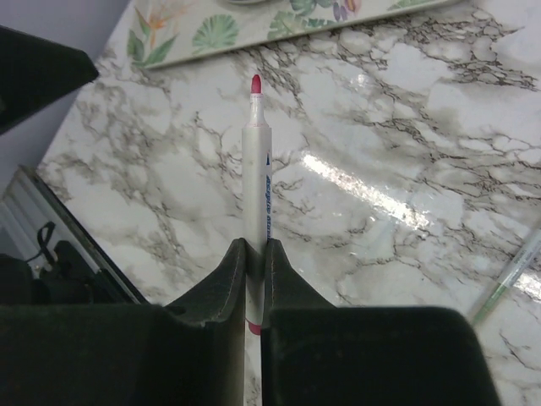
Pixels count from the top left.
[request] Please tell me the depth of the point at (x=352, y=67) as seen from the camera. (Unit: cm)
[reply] Maybe 33.3 cm.
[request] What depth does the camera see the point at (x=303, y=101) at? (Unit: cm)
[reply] It's 35.0 cm away.
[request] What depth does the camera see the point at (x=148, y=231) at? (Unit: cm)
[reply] It's 41.1 cm away.
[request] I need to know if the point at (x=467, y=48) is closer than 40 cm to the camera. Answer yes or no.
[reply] Yes.
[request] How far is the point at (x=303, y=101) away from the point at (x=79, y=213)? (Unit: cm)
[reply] Just about 35.5 cm.
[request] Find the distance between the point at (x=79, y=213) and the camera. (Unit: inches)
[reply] Around 18.7 in.
